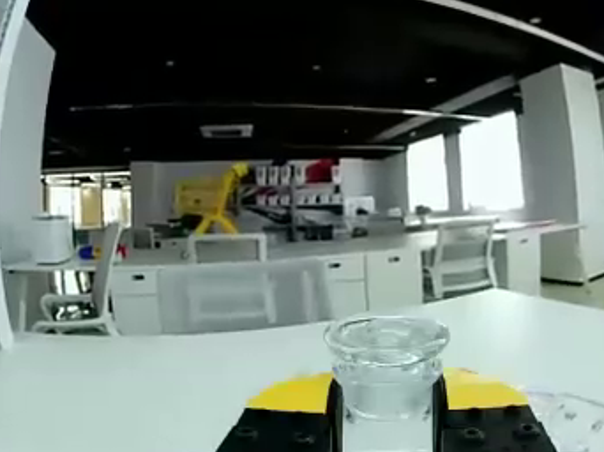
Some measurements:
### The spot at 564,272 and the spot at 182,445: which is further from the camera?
the spot at 564,272

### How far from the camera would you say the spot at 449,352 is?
approximately 2.0 feet

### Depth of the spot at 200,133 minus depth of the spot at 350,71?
approximately 5.2 feet

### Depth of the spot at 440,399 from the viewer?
approximately 0.3 feet

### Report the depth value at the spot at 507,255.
approximately 8.2 feet

